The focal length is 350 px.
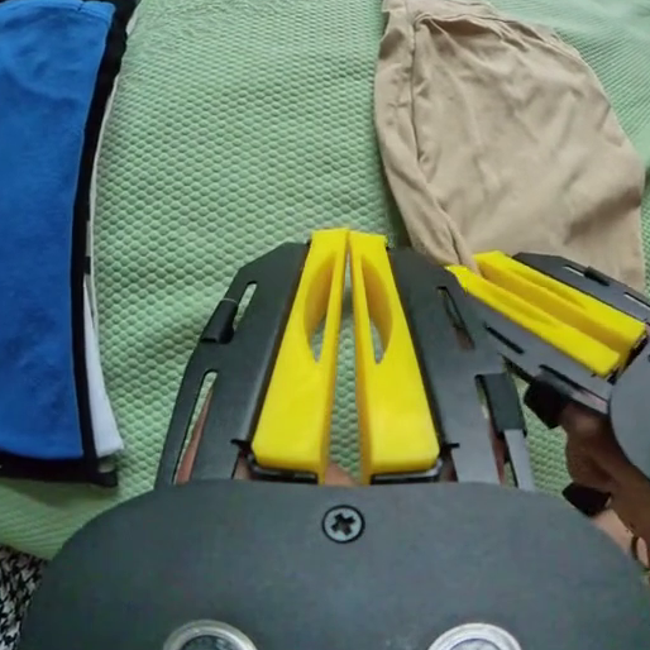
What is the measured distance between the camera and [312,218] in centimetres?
22.5

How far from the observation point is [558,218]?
0.793 feet

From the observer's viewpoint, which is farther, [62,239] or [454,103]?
[454,103]

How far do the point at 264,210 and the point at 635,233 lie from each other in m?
0.35

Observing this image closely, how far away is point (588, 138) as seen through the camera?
9.98 inches

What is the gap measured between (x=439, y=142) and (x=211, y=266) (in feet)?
0.61

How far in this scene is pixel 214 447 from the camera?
0.230 ft

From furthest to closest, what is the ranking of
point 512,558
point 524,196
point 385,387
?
point 524,196, point 385,387, point 512,558

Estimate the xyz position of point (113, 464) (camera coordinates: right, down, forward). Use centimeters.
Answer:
(-13.6, 9.5, 20.3)

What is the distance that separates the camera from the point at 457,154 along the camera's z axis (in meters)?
0.23

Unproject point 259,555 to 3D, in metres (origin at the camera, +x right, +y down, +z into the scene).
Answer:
(-0.011, 0.037, 0.051)

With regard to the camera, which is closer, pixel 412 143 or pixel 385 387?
pixel 385 387

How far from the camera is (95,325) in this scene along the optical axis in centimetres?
21.1

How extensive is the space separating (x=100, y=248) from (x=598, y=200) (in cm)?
40.4

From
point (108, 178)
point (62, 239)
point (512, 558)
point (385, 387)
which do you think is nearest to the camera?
point (512, 558)

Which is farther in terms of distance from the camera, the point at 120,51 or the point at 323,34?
the point at 323,34

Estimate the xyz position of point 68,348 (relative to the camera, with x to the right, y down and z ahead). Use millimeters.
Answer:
(-142, 19, 171)

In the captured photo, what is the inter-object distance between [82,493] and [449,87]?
0.42m

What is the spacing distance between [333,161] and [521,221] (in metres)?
0.15

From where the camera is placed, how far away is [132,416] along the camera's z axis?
0.22m

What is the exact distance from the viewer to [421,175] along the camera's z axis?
228 millimetres

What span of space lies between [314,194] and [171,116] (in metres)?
0.12

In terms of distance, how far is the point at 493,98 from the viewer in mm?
244
